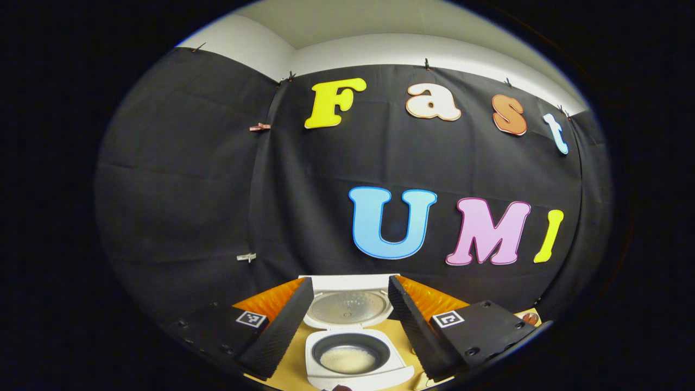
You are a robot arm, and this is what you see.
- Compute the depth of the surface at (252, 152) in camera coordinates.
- 72.6 centimetres
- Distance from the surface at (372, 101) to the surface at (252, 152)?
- 62.8 centimetres
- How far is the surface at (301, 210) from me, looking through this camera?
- 70.5 centimetres
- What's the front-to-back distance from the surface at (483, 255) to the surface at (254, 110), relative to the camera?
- 20.0 centimetres
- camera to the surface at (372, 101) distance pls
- 65.3 centimetres
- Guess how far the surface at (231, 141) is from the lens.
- 61.5 centimetres
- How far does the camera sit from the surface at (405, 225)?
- 61.0 centimetres
